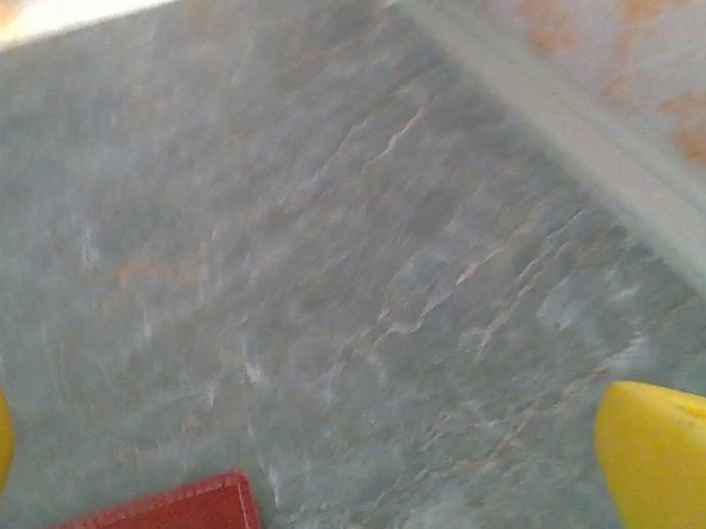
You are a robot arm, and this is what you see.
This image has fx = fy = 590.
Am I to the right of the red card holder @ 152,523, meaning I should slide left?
Yep.

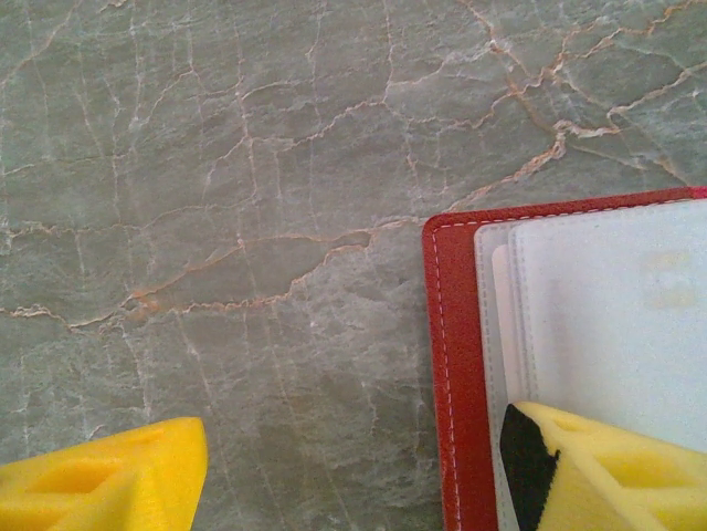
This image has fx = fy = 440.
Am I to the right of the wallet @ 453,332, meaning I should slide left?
Nope.

